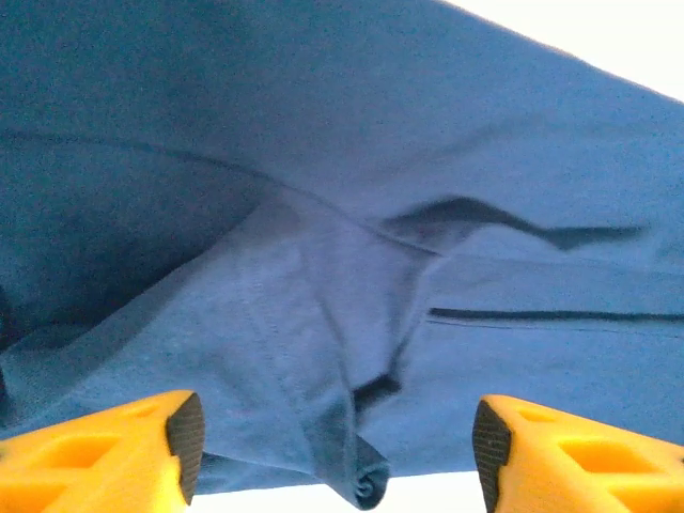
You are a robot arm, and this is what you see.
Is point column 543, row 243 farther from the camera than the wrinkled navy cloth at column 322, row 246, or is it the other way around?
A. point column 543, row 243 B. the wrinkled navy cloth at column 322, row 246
A.
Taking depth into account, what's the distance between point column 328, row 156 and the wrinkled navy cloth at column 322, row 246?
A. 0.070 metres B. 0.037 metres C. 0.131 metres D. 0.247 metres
B.
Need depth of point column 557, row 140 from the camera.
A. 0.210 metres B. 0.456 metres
A.
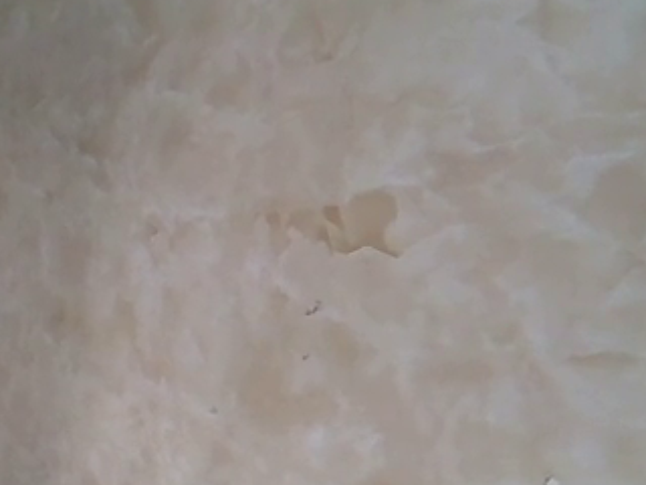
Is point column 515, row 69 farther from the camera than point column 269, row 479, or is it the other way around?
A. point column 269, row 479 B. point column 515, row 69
A.
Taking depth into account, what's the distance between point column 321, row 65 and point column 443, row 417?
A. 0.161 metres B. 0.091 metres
A.
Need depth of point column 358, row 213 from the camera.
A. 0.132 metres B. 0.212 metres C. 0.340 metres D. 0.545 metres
C.
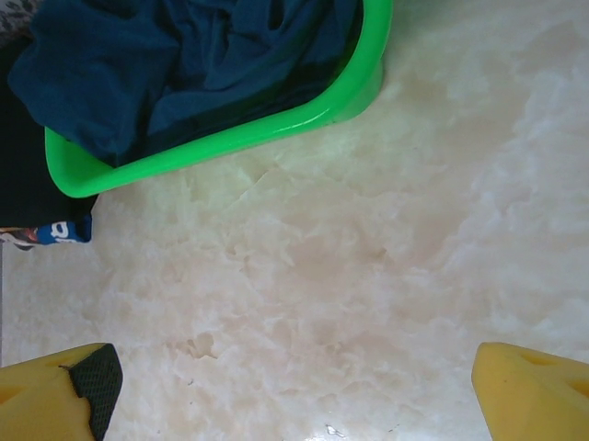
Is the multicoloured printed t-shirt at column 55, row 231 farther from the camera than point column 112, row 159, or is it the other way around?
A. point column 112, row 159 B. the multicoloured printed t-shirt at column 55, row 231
B.
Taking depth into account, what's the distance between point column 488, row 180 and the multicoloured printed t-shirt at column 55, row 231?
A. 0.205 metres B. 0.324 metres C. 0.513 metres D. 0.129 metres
C.
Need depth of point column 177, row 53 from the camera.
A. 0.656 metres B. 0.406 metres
B.
